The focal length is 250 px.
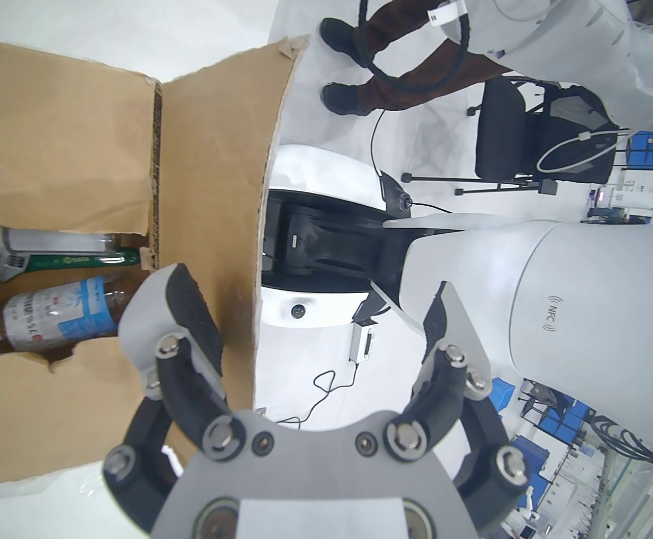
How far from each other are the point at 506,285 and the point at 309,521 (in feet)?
1.099

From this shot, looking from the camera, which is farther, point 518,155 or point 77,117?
point 518,155

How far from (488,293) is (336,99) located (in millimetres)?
1042

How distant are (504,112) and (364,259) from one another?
1072mm

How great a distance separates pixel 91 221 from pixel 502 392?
394.4 cm

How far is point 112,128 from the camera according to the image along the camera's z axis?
156mm

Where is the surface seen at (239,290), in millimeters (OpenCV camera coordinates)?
(-37, 9, 116)

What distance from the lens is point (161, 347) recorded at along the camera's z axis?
0.080 m

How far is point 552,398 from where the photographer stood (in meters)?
3.940

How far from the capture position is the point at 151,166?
0.175m

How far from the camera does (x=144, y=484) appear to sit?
2.32 inches

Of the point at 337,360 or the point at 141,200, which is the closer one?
the point at 141,200

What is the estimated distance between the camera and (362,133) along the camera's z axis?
1.177m

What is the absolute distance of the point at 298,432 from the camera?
0.060 m

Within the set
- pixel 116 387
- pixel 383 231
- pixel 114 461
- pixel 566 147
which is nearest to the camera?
pixel 114 461

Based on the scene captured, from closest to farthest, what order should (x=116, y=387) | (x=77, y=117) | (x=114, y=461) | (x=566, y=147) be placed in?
(x=114, y=461) < (x=77, y=117) < (x=116, y=387) < (x=566, y=147)

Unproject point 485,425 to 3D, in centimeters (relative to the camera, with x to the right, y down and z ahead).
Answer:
(5.3, 4.8, 7.2)

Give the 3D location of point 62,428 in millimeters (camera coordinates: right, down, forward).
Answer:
(-198, 122, 169)

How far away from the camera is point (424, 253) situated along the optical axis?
40.2cm

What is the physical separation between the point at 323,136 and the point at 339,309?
77.3cm

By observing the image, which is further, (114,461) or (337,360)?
(337,360)

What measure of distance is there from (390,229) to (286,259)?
358 millimetres

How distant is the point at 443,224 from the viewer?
0.431 metres
